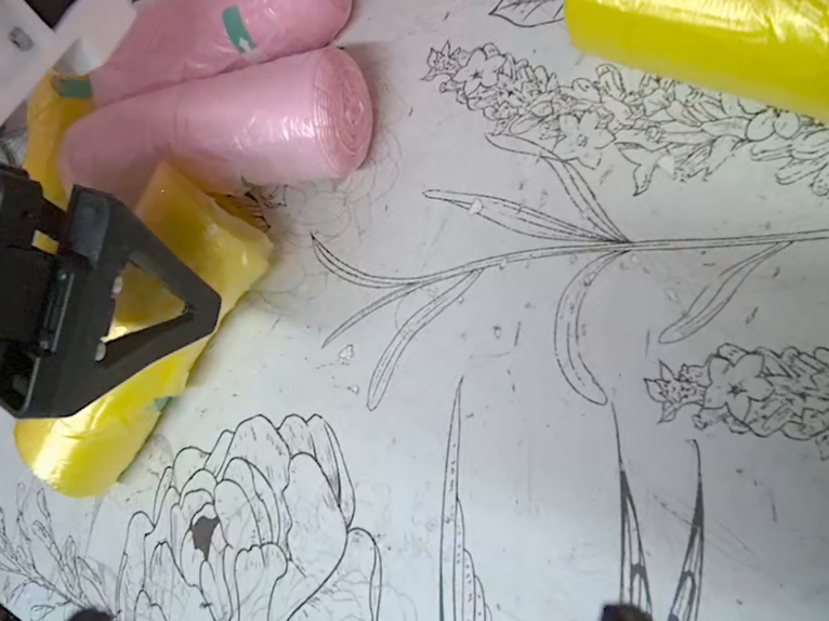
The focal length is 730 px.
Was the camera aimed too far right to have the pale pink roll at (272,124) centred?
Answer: yes
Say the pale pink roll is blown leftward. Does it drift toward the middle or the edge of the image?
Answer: the edge
